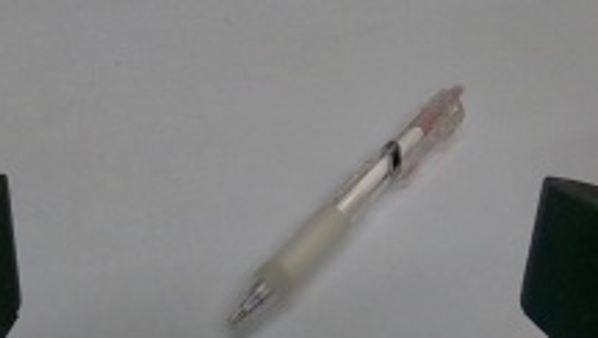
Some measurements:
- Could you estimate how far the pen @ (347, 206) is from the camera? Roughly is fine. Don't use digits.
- Twenty-one centimetres.
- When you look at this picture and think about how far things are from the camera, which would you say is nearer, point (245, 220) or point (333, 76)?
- Point (245, 220).
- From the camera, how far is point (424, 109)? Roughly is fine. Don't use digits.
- Twenty-six centimetres.
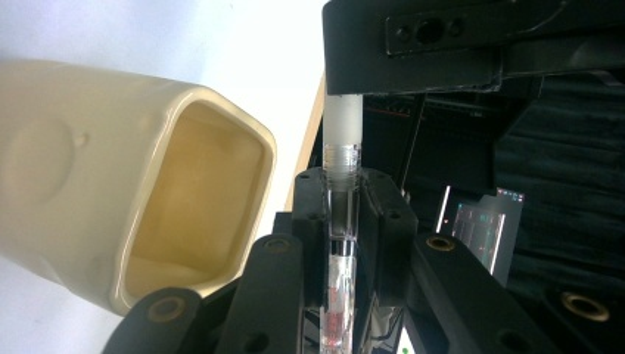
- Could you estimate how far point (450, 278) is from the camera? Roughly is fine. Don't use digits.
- Six centimetres.
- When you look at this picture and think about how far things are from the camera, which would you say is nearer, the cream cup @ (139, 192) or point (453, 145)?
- The cream cup @ (139, 192).
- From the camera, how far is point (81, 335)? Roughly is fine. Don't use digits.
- Twenty-one centimetres.
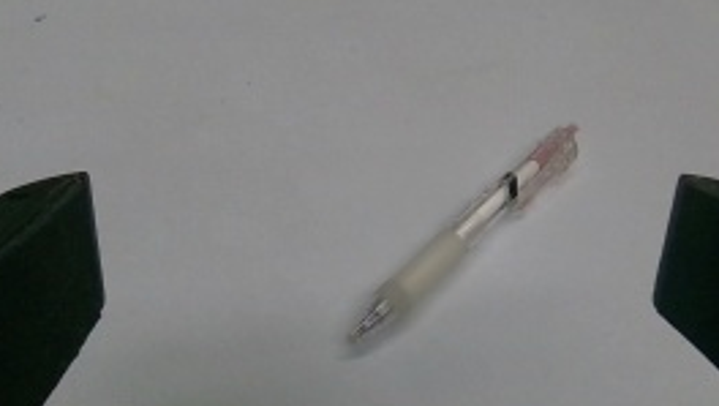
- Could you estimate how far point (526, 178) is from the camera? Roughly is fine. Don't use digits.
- Twenty-four centimetres.
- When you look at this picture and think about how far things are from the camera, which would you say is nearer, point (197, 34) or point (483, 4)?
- Point (197, 34).
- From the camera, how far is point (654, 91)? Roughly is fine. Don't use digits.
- Thirty-one centimetres.
